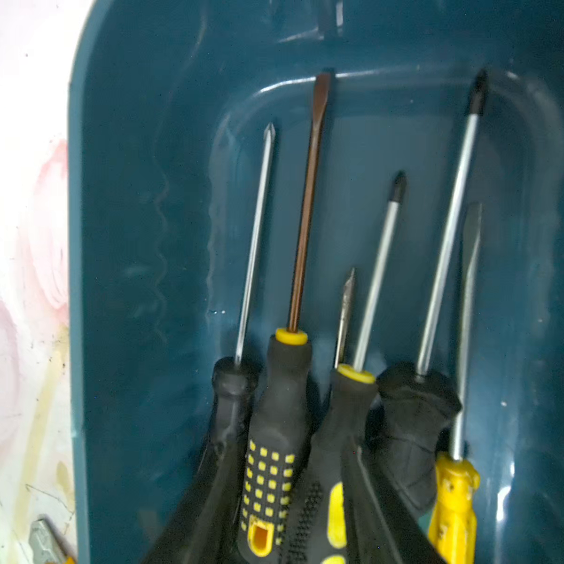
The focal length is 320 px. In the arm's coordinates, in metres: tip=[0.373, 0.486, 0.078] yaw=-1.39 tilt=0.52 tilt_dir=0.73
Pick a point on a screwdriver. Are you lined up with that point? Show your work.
Screwdriver: pixel (278, 427)
Spot straight below the gripper: (312, 406)
Offset right in the image ≈ -0.012 m
Offset up in the image ≈ -0.006 m
Image right, in the arm's axes = (cos(yaw), sin(yaw)) = (cos(-1.39), sin(-1.39)) = (0.180, -0.984)
Image up, in the arm's axes = (-sin(yaw), cos(yaw)) = (0.984, 0.180)
Move = offset right × image right + offset up × image up = -0.012 × (0.180, -0.984) + (-0.006) × (0.984, 0.180) = (-0.008, 0.011) m
New position = tip + move = (0.373, 0.486) + (-0.008, 0.011) = (0.365, 0.497) m
Distance to move = √((-0.008)² + 0.011²) = 0.014 m
Lined up (within 0.02 m)? 0.014 < 0.02, so yes
